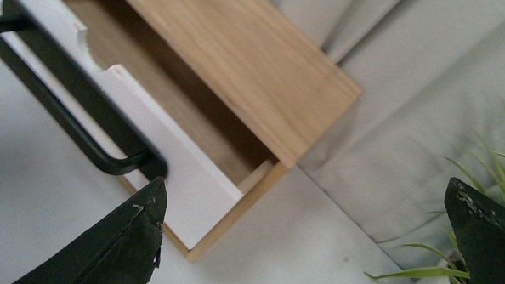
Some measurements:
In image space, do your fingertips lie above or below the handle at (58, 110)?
The fingertips appear below the handle at (58, 110) in the 2D image.
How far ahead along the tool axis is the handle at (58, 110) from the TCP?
Looking down the gripper's axis, the fingertips are behind the handle at (58, 110) by 132 millimetres.
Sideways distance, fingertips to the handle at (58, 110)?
The side-to-side move that centers the gripper on the handle at (58, 110) is 162 millimetres left.
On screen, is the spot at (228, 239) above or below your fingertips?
The spot at (228, 239) appears below the fingertips in the picture.
